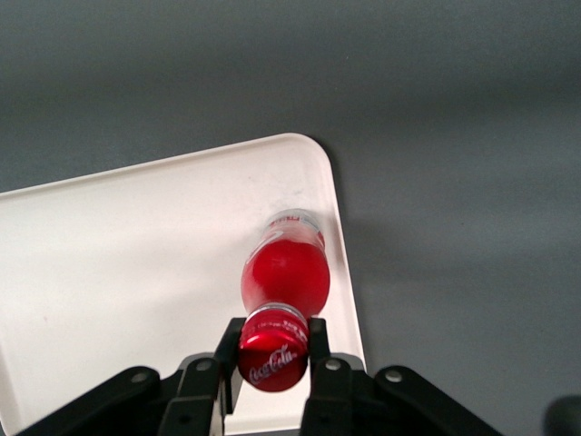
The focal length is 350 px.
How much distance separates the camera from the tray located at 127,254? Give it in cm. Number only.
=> 32.4
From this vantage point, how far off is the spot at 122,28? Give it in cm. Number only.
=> 29.7
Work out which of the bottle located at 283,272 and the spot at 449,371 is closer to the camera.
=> bottle located at 283,272
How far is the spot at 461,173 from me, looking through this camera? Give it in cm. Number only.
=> 28.9
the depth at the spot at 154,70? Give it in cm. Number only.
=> 29.9
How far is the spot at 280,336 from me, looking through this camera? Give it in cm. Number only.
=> 12.0
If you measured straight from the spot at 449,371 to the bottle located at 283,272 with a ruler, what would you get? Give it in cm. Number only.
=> 23.2
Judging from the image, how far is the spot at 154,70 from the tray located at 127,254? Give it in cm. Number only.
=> 16.7
